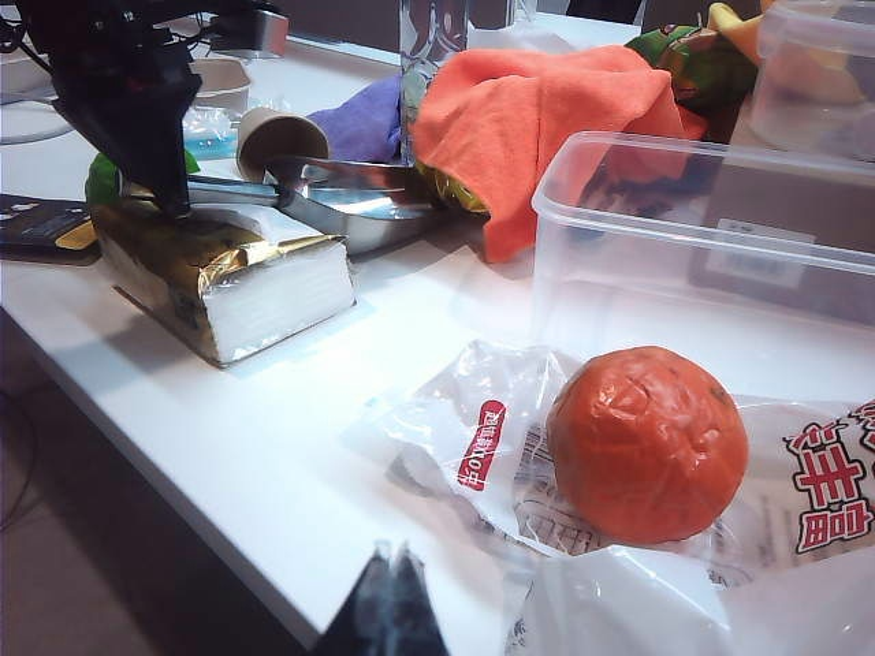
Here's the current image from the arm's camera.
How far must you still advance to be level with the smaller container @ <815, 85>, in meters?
0.349 meters
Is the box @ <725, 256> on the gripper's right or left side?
right
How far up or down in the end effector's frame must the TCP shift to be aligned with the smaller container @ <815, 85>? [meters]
up: 0.061 meters
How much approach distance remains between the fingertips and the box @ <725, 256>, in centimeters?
19.7 centimeters
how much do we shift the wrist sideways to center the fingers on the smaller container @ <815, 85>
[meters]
right: 0.251 meters
